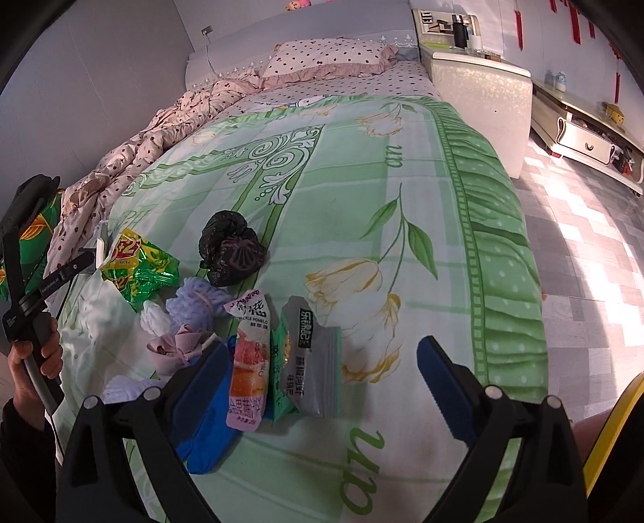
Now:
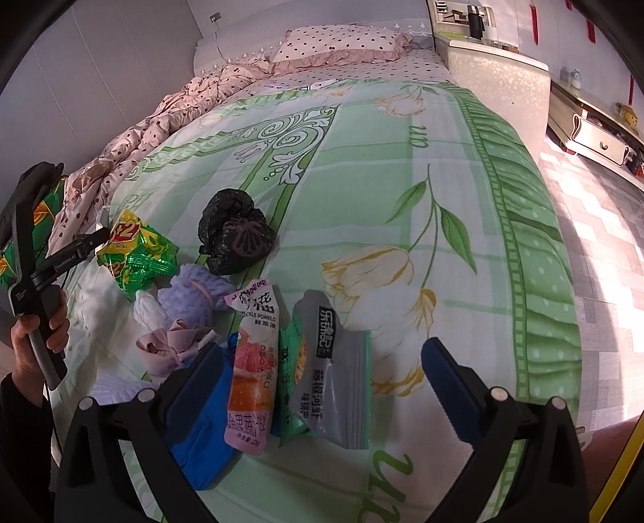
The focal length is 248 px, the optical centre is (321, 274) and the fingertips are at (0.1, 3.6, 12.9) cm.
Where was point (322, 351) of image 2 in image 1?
[302, 342]
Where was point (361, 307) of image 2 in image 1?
[338, 310]
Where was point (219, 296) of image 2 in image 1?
[219, 305]
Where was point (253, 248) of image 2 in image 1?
[247, 263]
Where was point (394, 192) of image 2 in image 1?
[369, 211]
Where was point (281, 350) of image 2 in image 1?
[272, 346]
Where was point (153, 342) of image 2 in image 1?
[162, 345]
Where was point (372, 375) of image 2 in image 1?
[347, 364]
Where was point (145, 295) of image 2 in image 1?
[153, 304]
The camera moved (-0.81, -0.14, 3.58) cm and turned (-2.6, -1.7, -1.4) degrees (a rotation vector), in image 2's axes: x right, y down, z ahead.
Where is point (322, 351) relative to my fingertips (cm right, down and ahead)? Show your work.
Match in image 1: (302, 342)
Lens distortion: small
Corrected for the turn = (302, 342) rotated by (2.6, 1.7, 1.4) degrees = (308, 330)
Disparity in y = 330 − 351 = -21 px
Pixels from centre = 330 − 274 = 56 px
Depth = (focal length × move down − pixels from centre × move ahead) / disparity = (248 × (-0.14) − 56 × 3.58) / (-21) = (-34.72 − 200.48) / (-21) = -235.2 / (-21) = 11.2 cm
Right of the camera = (x − centre x) × depth / focal length = (322 − 321) × 11.2 / 248 = 0.0 cm
Down from the camera = (y − centre y) × depth / focal length = (351 − 274) × 11.2 / 248 = 3.5 cm
From the fingertips = (right, down, depth) − fingertips = (0.0, 3.5, 11.2) − (0.1, 3.6, 12.9) = (-0.1, -0.1, -1.7) cm
If I closed now, would that point be between the fingertips? yes
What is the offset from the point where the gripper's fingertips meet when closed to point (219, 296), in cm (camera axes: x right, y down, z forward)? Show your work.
Match in image 1: (219, 305)
Lens distortion: small
Corrected for the turn = (219, 305) rotated by (2.6, 1.7, 1.4) degrees = (227, 291)
Disparity in x = 227 − 219 = 8 px, too small to triangulate
Depth ≈ 19.9 cm
Right of the camera ≈ -8.8 cm
Down from the camera ≈ 1.9 cm
From the fingertips = (right, down, depth) − fingertips = (-8.8, 1.9, 19.9) − (0.1, 3.6, 12.9) = (-8.9, -1.7, 7.0) cm
If I closed now, would that point be between the fingertips? no
